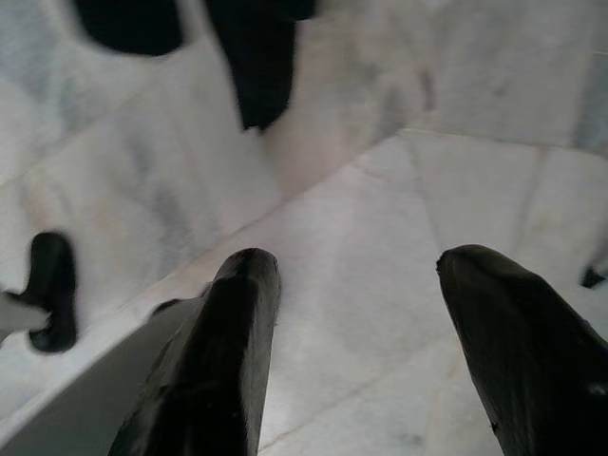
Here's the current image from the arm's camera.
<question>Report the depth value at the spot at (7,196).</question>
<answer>62.0 centimeters</answer>
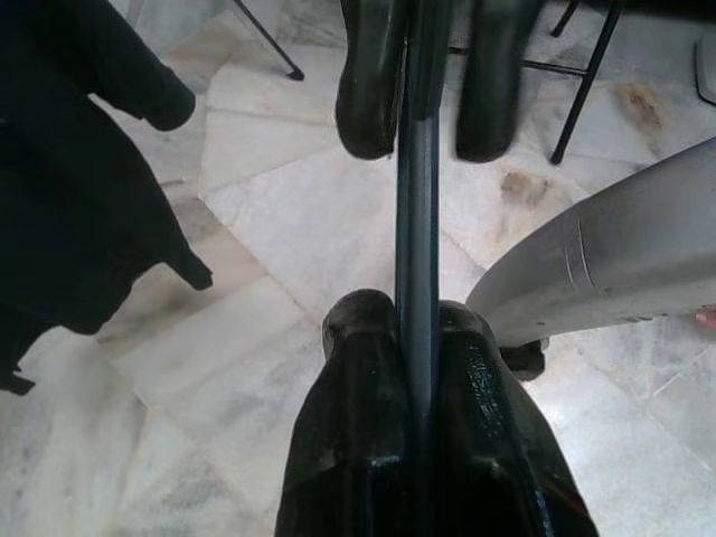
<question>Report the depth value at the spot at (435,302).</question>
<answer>7.5 centimeters</answer>
